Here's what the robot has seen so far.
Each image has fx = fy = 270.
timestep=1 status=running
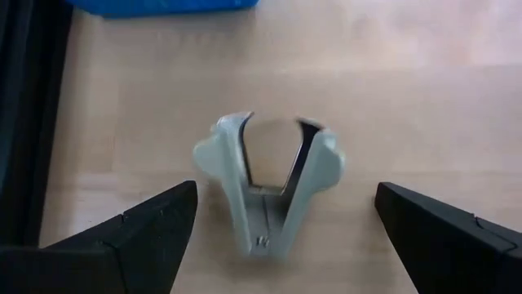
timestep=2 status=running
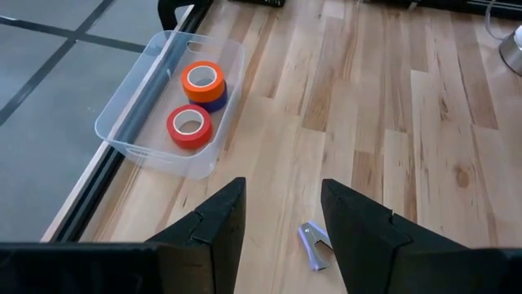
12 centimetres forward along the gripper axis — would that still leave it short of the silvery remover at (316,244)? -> Yes.
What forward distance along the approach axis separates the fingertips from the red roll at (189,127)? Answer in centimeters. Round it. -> About 29 centimetres.
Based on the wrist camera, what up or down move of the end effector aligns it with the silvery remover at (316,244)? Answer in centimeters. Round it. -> 16 centimetres down.
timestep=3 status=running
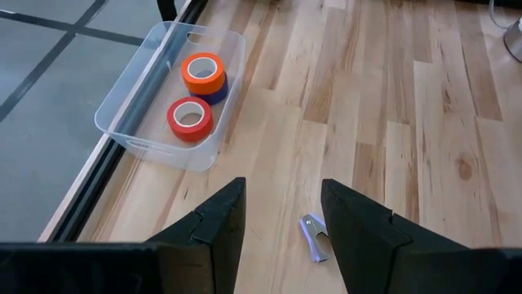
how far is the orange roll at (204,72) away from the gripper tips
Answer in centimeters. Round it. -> About 33 centimetres.
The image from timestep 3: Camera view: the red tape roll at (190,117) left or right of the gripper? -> Left.
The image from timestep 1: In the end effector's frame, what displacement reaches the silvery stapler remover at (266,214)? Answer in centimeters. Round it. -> 1 centimetre to the left, 0 centimetres down, 1 centimetre back.
